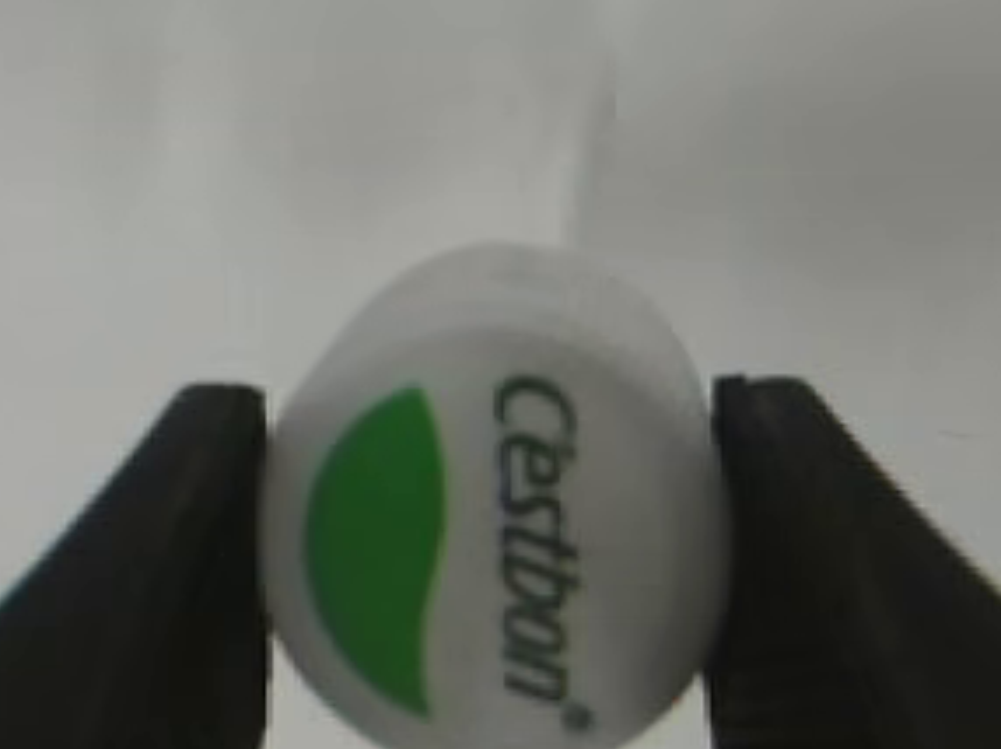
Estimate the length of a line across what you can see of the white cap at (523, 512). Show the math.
Real span: about 2.8 cm
Edges: (260, 512), (726, 512)
Span in the image = 726 - 260 = 466 px
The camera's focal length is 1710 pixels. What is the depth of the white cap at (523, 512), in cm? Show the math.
Depth = focal length * real span / span in the image = 1710 * 2.8 / 466 = 10.3 cm
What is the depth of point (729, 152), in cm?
14.2
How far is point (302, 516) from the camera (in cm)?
10.1
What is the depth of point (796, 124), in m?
0.141
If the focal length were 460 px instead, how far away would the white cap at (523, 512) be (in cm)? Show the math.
Depth = focal length * real span / span in the image = 460 * 2.8 / 466 = 2.8 cm
